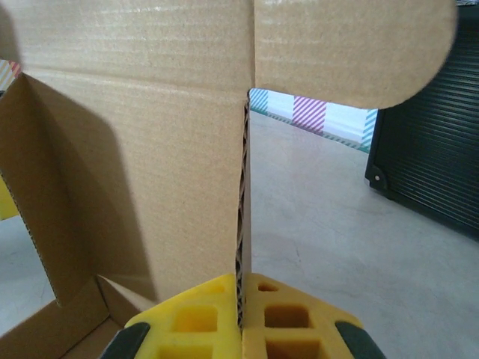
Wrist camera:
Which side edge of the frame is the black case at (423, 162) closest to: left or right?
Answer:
right
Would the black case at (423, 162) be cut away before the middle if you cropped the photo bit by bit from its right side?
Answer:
yes
